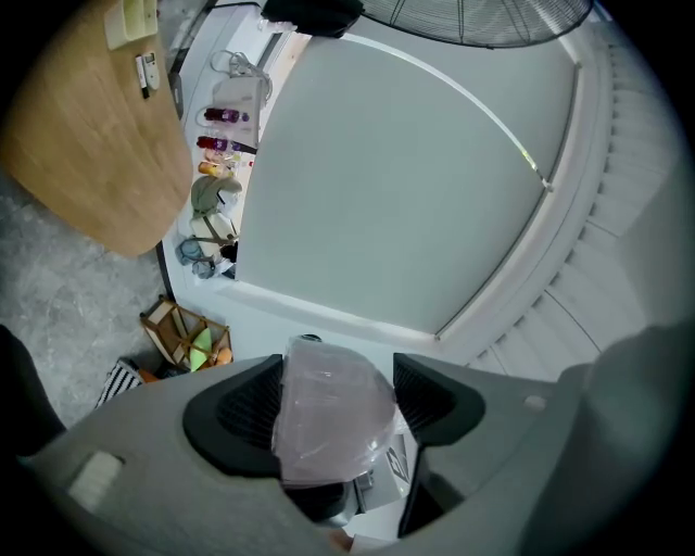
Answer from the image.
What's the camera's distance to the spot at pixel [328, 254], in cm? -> 108.8 centimetres.
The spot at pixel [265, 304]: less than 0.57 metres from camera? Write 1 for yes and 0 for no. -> 0
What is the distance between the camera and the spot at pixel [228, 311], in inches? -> 41.3 inches.
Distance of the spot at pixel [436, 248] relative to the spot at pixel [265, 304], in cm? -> 130.7 centimetres.
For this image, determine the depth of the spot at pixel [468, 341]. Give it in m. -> 1.328 metres.
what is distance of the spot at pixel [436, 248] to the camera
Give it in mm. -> 1093 millimetres.
